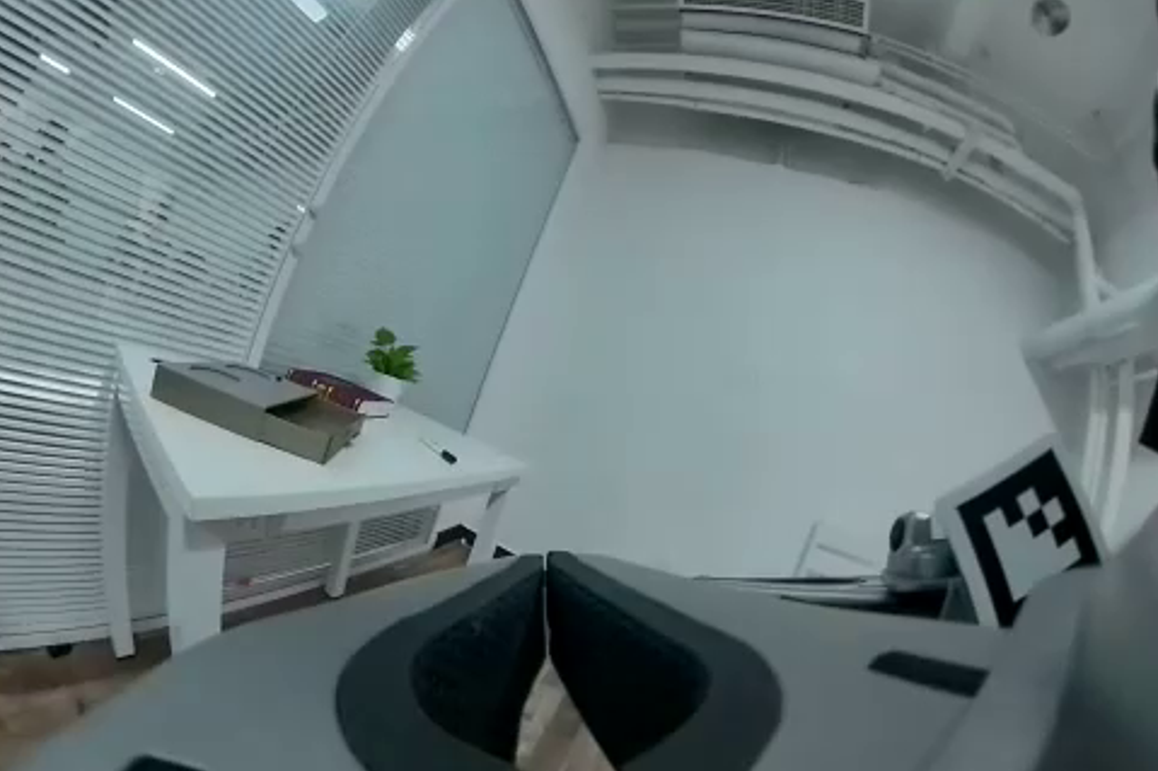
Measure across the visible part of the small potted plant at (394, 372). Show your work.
Real size ≈ 20.2 cm
Opposite edges: (390, 328), (397, 400)
Size in pixels = √((397 − 390)² + (400 − 328)²) = 72 px
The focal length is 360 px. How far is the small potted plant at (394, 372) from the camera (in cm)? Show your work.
Distance = focal length × real size / size in pixels = 360 × 20.2 / 72 = 101.0 cm
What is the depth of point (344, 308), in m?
0.970
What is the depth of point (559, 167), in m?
1.780
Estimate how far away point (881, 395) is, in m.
1.423
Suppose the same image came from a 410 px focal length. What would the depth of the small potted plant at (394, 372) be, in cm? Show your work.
Distance = focal length × real size / size in pixels = 410 × 20.2 / 72 = 115.0 cm
